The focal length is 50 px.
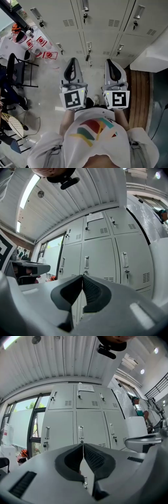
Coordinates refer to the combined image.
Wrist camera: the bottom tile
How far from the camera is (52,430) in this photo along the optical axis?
363 mm

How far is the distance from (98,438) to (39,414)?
1.629 m

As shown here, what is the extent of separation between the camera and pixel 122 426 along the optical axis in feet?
1.541

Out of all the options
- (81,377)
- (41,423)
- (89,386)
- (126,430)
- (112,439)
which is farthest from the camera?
(81,377)

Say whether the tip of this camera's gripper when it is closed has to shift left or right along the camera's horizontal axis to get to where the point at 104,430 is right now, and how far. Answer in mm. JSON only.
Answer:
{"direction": "right", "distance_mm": 181}

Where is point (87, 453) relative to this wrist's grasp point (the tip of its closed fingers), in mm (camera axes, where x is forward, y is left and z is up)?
(-21, -1, -13)

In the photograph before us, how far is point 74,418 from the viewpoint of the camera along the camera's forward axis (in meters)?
0.426

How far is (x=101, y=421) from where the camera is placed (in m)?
0.455

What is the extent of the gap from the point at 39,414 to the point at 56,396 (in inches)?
46.80

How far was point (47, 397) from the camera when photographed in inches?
52.37

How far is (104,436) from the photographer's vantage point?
1.335 feet

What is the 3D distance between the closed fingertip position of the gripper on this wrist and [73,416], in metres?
0.344

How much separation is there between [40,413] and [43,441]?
129.6 cm

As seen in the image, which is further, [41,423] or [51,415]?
[41,423]

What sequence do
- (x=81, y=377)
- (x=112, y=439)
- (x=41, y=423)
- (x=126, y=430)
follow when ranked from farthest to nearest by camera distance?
(x=81, y=377) → (x=41, y=423) → (x=126, y=430) → (x=112, y=439)

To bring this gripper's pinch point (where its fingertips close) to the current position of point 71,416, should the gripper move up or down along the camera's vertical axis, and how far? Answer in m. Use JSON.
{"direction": "up", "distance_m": 0.087}

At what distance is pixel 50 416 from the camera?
40.0cm

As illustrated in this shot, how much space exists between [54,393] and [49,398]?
3.75 inches

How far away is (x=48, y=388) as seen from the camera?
1196 mm

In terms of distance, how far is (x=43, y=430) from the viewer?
1.142ft

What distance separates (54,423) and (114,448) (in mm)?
585

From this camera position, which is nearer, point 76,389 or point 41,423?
point 76,389

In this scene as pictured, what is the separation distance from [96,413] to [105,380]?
1.445m

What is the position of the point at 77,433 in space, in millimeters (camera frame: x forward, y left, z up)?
(387, 51, -107)

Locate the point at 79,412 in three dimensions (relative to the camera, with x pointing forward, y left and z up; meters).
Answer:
(0.453, 0.044, 0.072)

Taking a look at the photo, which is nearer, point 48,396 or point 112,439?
point 112,439

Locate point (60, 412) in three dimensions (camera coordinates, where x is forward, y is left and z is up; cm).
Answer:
(42.7, 21.6, 7.2)
